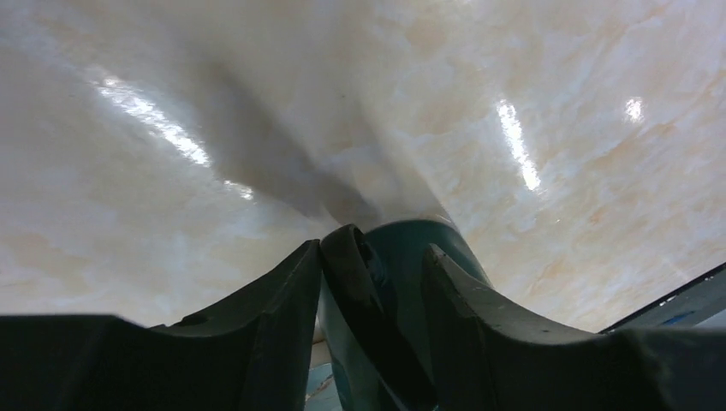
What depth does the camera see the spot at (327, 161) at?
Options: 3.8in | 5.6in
5.6in
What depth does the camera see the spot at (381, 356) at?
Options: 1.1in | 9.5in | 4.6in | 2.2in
4.6in
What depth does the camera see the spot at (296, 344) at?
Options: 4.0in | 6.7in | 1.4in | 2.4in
4.0in
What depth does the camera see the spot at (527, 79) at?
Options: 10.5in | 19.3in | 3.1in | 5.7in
5.7in
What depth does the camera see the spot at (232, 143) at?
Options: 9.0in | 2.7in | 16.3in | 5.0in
5.0in
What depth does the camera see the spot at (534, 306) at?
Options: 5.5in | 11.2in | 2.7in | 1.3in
11.2in
